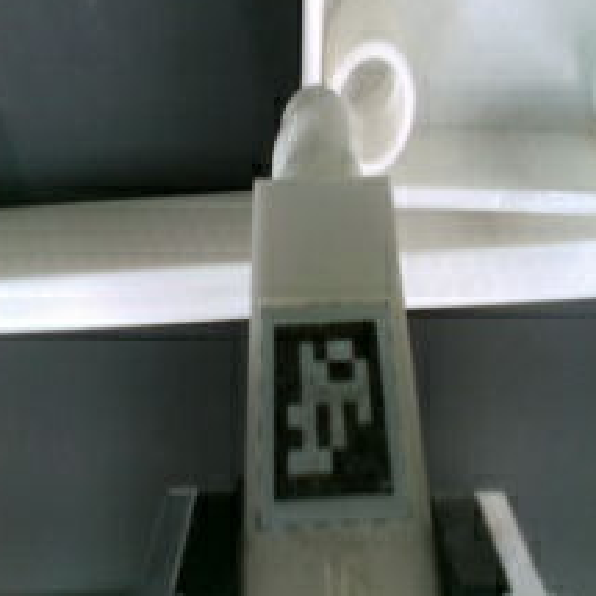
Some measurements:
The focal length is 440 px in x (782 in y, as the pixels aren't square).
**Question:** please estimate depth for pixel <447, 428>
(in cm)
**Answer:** The distance between the lens and pixel <447, 428> is 29.6 centimetres.

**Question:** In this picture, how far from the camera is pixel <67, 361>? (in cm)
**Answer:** The depth of pixel <67, 361> is 27.4 centimetres.

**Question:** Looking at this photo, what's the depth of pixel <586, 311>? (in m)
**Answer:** Along the camera's viewing axis, pixel <586, 311> is 0.249 metres out.

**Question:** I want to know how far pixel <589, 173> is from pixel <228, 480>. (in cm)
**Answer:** A straight line from pixel <589, 173> to pixel <228, 480> would be 24.7 centimetres long.

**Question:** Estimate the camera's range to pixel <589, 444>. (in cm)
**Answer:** The distance between the lens and pixel <589, 444> is 30.0 centimetres.

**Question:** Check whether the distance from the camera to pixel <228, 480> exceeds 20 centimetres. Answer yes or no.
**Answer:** yes

